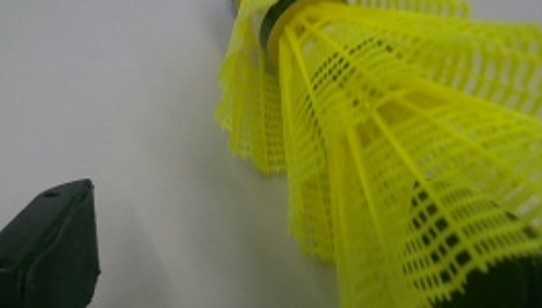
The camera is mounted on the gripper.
Is the point at x=118, y=74 farther from the camera than the point at x=477, y=171? Write 1 for yes and 0 for no.
1
Which is closer to where the photo was taken from, the point at x=124, y=99 or the point at x=311, y=56?
point at x=311, y=56
Depth check: which is nearer the camera, the point at x=31, y=253 or the point at x=9, y=56?
point at x=31, y=253
